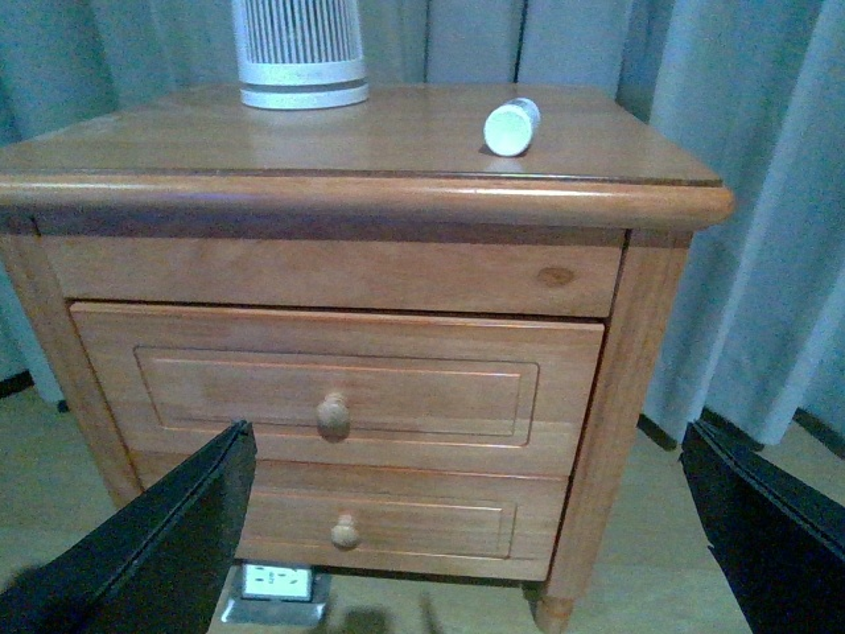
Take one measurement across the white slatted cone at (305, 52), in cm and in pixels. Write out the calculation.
Physical span ≈ 11.9 cm
Endpoints: (236, 57), (361, 49)
Apparent span = √((361 − 236)² + (57 − 49)²) = 125 px
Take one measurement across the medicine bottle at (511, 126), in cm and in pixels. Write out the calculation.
Physical span ≈ 3.0 cm
Endpoints: (487, 117), (533, 134)
Apparent span = √((533 − 487)² + (134 − 117)²) = 49 px
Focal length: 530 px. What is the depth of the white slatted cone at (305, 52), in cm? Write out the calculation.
Depth = focal length × physical span ÷ apparent span = 530 × 11.9 ÷ 125 = 50.5 cm
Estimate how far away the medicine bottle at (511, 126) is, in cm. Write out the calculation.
Depth = focal length × physical span ÷ apparent span = 530 × 3.0 ÷ 49 = 32.4 cm
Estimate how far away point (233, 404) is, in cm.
41.3
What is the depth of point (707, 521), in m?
0.093
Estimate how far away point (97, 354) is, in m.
0.395
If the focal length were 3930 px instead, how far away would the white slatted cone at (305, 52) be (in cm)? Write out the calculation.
Depth = focal length × physical span ÷ apparent span = 3930 × 11.9 ÷ 125 = 374.1 cm
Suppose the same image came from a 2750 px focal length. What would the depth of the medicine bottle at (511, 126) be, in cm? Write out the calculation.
Depth = focal length × physical span ÷ apparent span = 2750 × 3.0 ÷ 49 = 168.4 cm
